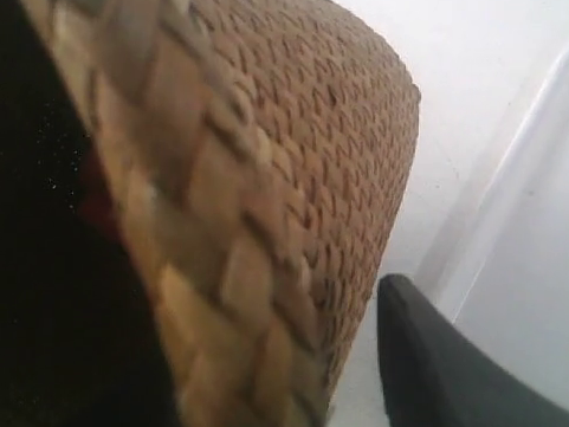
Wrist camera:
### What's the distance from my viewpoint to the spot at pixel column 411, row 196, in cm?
34.6 centimetres

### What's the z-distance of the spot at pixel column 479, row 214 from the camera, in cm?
33.6 centimetres

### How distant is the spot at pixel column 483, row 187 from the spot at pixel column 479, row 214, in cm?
1.7 centimetres

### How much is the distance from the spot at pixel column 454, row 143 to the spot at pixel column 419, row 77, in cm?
4.8 centimetres

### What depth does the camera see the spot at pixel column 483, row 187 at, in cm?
34.0 centimetres

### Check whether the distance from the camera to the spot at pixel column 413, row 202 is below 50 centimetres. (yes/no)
yes

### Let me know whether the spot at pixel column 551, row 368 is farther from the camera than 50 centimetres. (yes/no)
no

